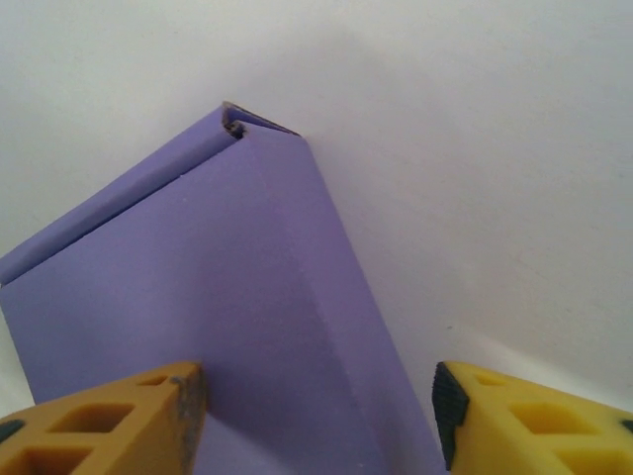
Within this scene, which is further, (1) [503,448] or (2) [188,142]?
(2) [188,142]

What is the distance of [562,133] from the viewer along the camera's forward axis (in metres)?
0.094

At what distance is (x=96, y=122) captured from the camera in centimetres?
15.3

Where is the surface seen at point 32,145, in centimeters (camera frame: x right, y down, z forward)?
(-12.7, -4.0, 16.9)

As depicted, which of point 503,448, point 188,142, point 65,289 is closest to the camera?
point 503,448

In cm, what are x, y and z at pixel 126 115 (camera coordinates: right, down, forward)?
(-7.4, -4.6, 14.7)

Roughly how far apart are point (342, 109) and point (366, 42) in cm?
2.0

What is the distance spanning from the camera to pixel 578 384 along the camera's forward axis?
0.098m

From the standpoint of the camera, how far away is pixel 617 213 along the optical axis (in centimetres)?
9.1

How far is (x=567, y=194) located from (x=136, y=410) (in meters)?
0.106

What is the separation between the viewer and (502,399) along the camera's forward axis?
7.1cm

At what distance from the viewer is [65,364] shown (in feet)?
0.367

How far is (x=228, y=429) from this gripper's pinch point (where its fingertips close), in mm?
26

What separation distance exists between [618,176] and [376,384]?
0.248 feet

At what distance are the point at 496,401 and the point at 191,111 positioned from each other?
12.5cm

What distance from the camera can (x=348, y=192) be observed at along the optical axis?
0.116m

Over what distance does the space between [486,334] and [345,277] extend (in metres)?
0.042

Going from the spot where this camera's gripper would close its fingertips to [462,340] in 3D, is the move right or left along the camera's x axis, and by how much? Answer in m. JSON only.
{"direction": "right", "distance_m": 0.039}

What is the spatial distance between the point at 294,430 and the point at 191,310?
0.036 meters

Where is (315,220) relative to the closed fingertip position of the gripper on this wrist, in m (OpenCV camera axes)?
(-0.002, -0.040, 0.004)

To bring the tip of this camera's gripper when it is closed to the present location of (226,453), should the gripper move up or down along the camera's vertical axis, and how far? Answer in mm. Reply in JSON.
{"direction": "down", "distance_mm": 18}

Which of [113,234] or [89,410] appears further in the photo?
[113,234]

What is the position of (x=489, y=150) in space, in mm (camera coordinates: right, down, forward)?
(44, -22, 100)

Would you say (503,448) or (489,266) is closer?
(503,448)

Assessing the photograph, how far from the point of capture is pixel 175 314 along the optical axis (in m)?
0.093

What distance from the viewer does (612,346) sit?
94mm

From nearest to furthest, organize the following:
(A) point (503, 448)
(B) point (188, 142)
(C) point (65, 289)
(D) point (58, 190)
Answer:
(A) point (503, 448) → (B) point (188, 142) → (C) point (65, 289) → (D) point (58, 190)
